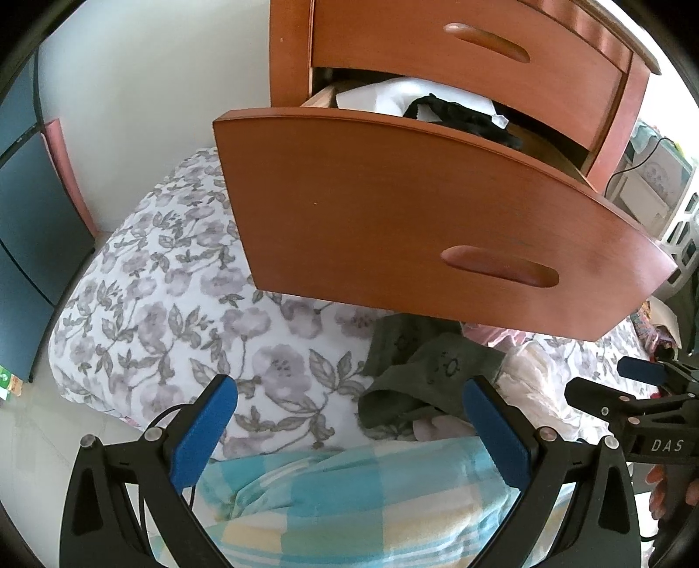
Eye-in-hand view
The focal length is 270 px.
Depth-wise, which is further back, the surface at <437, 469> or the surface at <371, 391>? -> the surface at <371, 391>
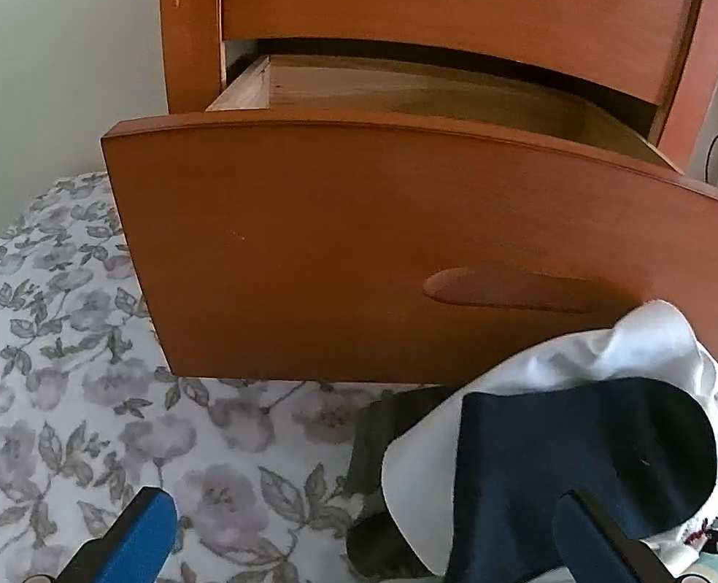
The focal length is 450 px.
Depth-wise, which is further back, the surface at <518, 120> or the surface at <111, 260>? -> the surface at <111, 260>
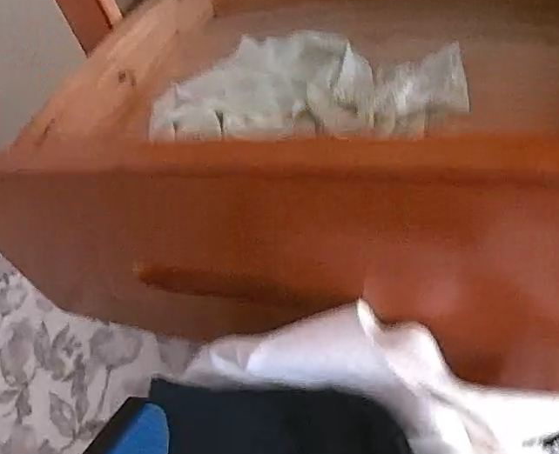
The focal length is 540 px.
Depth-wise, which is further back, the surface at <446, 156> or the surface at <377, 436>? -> the surface at <377, 436>
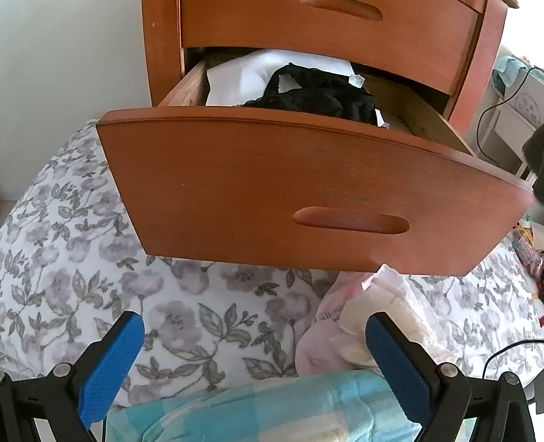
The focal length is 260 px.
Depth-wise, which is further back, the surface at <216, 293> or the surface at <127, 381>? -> the surface at <216, 293>
